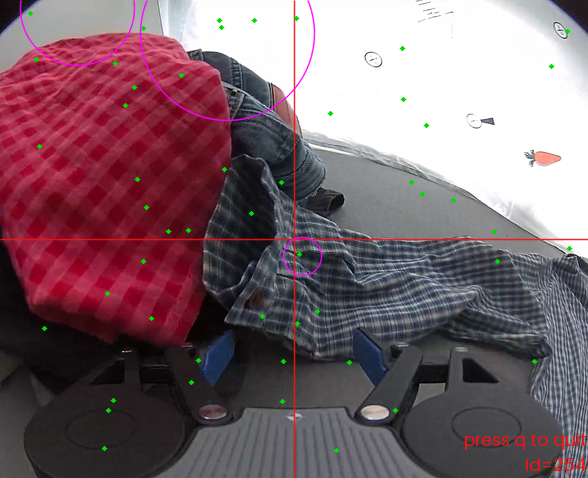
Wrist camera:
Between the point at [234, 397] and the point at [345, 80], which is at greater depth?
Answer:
the point at [345, 80]
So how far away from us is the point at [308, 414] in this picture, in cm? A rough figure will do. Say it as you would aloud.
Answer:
six centimetres
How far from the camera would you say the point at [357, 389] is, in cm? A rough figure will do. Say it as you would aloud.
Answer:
nineteen centimetres
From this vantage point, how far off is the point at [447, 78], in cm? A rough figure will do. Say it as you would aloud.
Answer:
twenty-nine centimetres
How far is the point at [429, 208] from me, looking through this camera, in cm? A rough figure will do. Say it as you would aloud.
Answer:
thirty-seven centimetres
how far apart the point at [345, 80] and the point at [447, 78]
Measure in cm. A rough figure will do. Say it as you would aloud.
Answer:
seventeen centimetres
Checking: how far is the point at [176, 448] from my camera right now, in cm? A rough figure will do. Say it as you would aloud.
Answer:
five centimetres
